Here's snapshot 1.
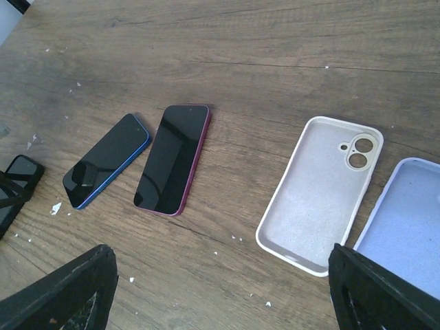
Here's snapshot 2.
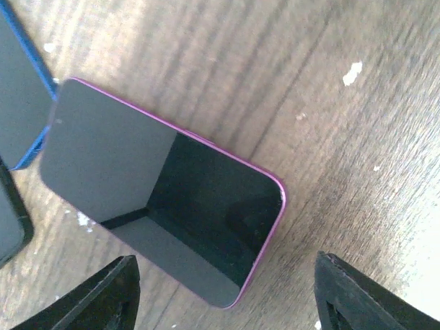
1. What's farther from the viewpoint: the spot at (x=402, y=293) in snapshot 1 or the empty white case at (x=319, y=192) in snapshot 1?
The empty white case at (x=319, y=192) in snapshot 1
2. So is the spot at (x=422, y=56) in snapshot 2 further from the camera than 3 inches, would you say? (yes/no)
Yes
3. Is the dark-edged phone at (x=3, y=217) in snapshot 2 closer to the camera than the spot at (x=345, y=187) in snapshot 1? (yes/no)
Yes
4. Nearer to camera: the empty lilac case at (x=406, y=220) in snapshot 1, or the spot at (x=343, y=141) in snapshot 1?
The empty lilac case at (x=406, y=220) in snapshot 1
